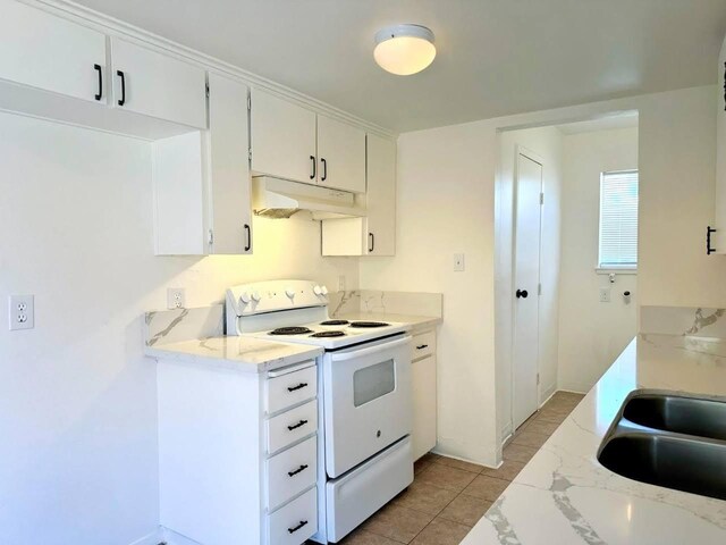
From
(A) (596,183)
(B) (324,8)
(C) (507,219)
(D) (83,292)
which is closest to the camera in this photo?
(B) (324,8)

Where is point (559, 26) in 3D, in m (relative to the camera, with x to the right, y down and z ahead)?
(0.72, -0.90, 1.79)

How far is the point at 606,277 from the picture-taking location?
4387 millimetres

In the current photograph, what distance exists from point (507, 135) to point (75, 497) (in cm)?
316

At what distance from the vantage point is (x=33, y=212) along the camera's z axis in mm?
1862

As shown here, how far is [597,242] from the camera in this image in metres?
4.43

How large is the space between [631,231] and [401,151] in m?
2.33

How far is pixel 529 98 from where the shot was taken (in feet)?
8.57

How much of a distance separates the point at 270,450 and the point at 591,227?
3688 mm

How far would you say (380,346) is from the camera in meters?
2.47

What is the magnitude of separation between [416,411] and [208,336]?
4.43 ft

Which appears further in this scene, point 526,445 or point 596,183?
point 596,183

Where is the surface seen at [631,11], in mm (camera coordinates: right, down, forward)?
(926, -898, 1692)

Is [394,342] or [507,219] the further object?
[507,219]

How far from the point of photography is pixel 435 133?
322 centimetres

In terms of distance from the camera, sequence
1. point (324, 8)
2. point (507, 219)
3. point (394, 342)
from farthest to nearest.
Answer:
point (507, 219), point (394, 342), point (324, 8)

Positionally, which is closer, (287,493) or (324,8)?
(324,8)

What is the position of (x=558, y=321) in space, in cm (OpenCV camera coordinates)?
(185, 47, 463)

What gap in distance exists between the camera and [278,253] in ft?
9.52

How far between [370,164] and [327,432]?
1.68 m

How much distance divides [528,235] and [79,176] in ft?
9.88

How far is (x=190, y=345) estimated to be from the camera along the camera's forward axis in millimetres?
2236

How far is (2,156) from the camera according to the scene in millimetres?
1771
